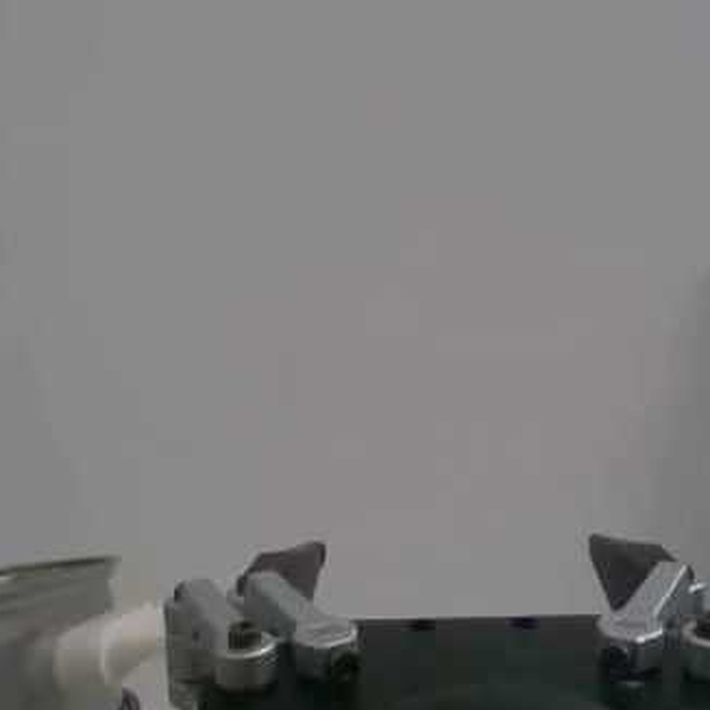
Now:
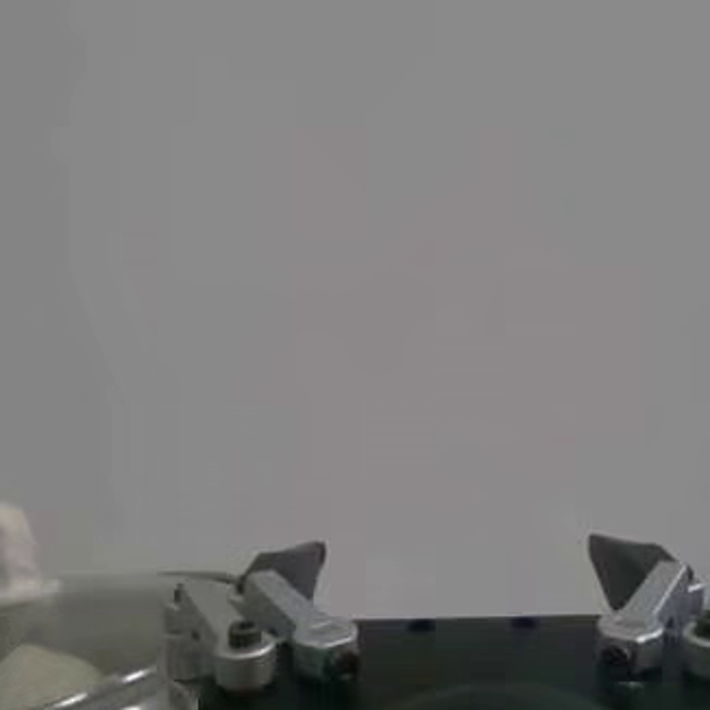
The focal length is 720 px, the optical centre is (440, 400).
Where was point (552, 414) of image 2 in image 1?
[423, 421]
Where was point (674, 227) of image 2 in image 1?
[534, 249]
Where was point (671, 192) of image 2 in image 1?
[532, 218]
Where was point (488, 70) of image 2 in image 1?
[364, 101]
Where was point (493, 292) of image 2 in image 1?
[367, 305]
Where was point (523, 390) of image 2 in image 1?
[396, 398]
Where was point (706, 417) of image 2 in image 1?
[566, 423]
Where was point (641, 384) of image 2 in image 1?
[506, 392]
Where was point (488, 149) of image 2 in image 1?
[364, 172]
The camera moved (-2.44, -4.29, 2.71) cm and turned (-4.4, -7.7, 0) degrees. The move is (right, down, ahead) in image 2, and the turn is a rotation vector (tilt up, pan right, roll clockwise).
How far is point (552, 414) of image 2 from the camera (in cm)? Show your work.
In image 1: (423, 421)
Lens distortion: small
With the camera's turn undone = (423, 421) rotated by (4.4, 7.7, 0) degrees = (520, 366)
Parallax in y = 366 - 414 = -48 px
Pixels from centre = 366 - 400 = -34 px
Depth = (focal length * move down - pixels from centre * move ahead) / parallax = (720 * (-4.29) - (-34) * 2.71) / (-48) = (-3088.8 - (-92.14)) / (-48) = -2996.66 / (-48) = 62.4 cm
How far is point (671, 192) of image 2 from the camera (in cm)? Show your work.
In image 1: (532, 218)
Lens distortion: small
With the camera's turn undone = (532, 218) rotated by (4.4, 7.7, 0) degrees = (636, 152)
Parallax in y = 152 - 192 = -40 px
Pixels from centre = 152 - 400 = -248 px
Depth = (focal length * move down - pixels from centre * move ahead) / parallax = (720 * (-4.29) - (-248) * 2.71) / (-40) = (-3088.8 - (-672.08)) / (-40) = -2416.72 / (-40) = 60.4 cm
